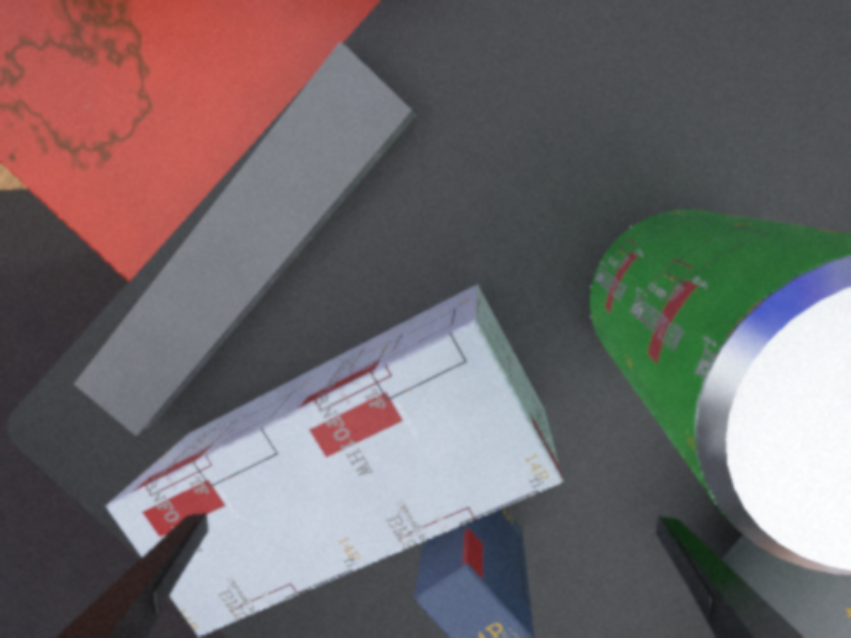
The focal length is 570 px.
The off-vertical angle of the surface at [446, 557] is 0 degrees.
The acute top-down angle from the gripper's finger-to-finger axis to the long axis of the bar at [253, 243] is 48 degrees.
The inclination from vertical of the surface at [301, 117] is 90 degrees.
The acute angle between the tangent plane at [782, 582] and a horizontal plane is 60 degrees.
